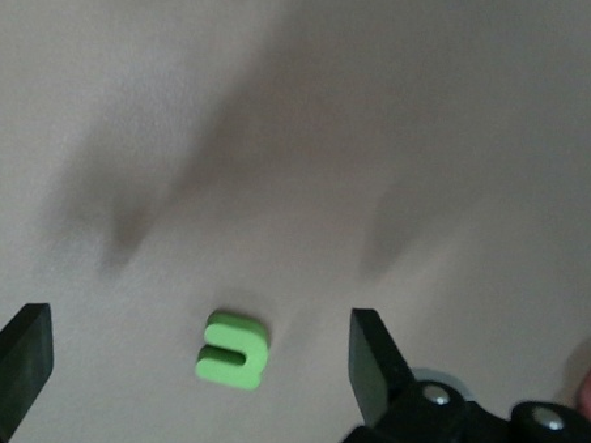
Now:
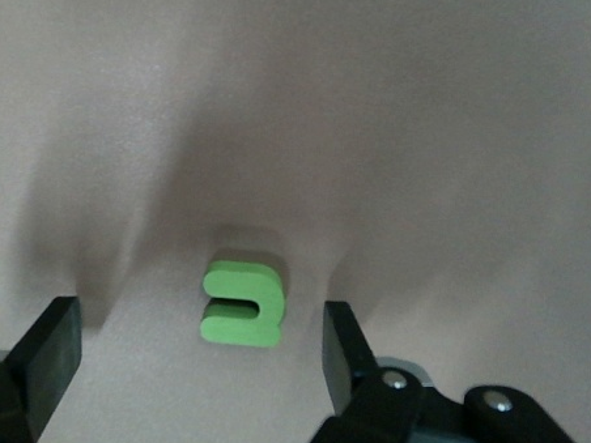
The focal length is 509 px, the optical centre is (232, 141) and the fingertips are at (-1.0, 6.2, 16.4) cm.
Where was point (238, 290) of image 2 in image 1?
[231, 341]
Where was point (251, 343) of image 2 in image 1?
[236, 384]
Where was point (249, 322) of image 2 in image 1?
[236, 367]
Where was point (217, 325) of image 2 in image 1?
[209, 366]
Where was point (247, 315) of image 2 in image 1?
[235, 362]
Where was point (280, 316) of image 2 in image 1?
[262, 367]
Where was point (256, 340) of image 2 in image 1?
[240, 383]
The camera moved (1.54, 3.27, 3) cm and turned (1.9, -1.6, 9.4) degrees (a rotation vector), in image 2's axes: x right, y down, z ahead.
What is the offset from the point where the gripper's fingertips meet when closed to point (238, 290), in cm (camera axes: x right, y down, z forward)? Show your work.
Match in image 1: (231, 341)
Lens distortion: small
Corrected for the turn = (231, 341) rotated by (-1.9, 1.6, -9.4) degrees = (280, 357)
Parallax in y = 357 − 290 = 67 px
Pixels from centre = 357 − 141 = 216 px
Depth = (focal length × move down − pixels from centre × move ahead) ÷ parallax = (509 × 3.27 − 216 × 3) ÷ 67 = (1664.43 − 648) ÷ 67 = 1016.43 ÷ 67 = 15.2 cm
Right of the camera = (x − centre x) × depth ÷ focal length = (238 − 232) × 15.2 ÷ 509 = 0.2 cm
Down from the camera = (y − centre y) × depth ÷ focal length = (290 − 141) × 15.2 ÷ 509 = 4.4 cm
From the fingertips = (right, down, depth) − fingertips = (0.2, 4.4, 15.2) − (-1.0, 6.2, 16.4) = (1.2, -1.8, -1.2) cm
Would the fingertips close on that exact spot? no
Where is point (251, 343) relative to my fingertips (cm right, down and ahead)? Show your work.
Match in image 1: (236, 384)
Lens distortion: small
Corrected for the turn = (236, 384) rotated by (-1.9, 1.6, -9.4) degrees = (292, 400)
Parallax in y = 400 − 343 = 57 px
Pixels from centre = 400 − 141 = 259 px
Depth = (focal length × move down − pixels from centre × move ahead) ÷ parallax = (509 × 3.27 − 259 × 3) ÷ 57 = (1664.43 − 777) ÷ 57 = 887.43 ÷ 57 = 15.6 cm
Right of the camera = (x − centre x) × depth ÷ focal length = (251 − 232) × 15.6 ÷ 509 = 0.6 cm
Down from the camera = (y − centre y) × depth ÷ focal length = (343 − 141) × 15.6 ÷ 509 = 6.2 cm
From the fingertips = (right, down, depth) − fingertips = (0.6, 6.2, 15.6) − (-1.0, 6.2, 16.4) = (1.6, 0.0, -0.8) cm
Would the fingertips close on that exact spot? yes
